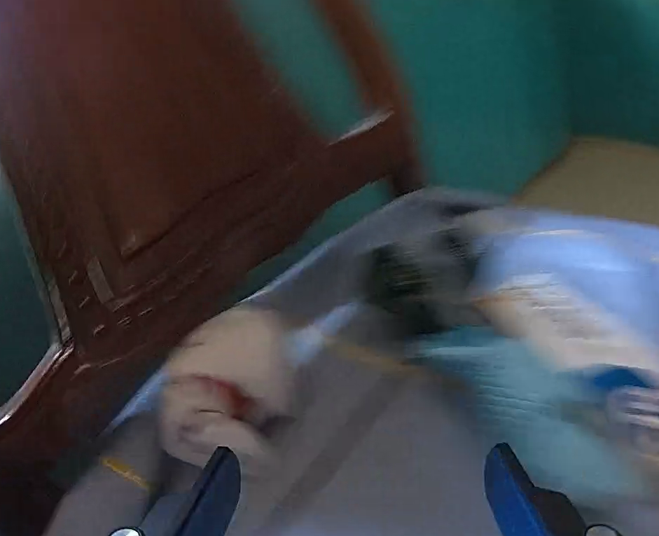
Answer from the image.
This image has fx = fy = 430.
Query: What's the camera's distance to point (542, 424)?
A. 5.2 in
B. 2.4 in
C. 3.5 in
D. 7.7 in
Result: A
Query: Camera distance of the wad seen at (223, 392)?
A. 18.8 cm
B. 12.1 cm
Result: A
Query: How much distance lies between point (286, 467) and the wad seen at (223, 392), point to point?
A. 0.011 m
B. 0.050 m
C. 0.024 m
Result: B
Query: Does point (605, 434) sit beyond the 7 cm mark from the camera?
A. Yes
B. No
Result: A
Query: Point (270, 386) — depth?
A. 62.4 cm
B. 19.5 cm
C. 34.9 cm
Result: B
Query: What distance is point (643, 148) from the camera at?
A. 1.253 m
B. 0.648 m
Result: A
